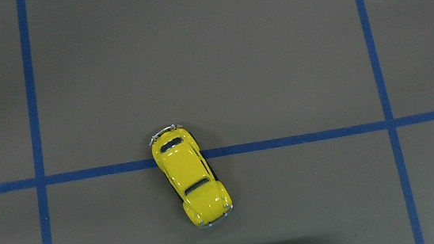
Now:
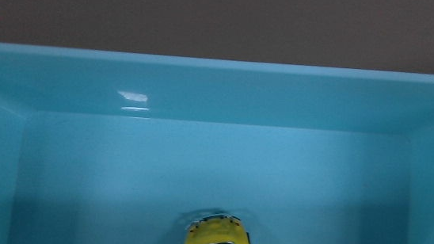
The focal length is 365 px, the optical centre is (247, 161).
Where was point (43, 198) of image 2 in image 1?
out of view
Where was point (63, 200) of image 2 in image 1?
out of view
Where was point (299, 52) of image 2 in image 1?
[294, 219]
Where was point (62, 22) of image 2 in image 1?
[117, 235]
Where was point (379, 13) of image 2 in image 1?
[344, 176]
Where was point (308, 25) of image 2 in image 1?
[295, 197]
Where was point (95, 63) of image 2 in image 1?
out of view
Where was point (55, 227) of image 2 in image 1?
out of view
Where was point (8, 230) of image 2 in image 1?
out of view
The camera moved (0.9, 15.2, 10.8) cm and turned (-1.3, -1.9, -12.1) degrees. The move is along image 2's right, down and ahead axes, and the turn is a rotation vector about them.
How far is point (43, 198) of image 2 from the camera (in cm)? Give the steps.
In image 1: out of view, so can't triangulate
Depth ≈ 27.4 cm
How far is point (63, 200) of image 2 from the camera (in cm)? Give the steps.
In image 1: out of view, so can't triangulate
Depth ≈ 27.5 cm
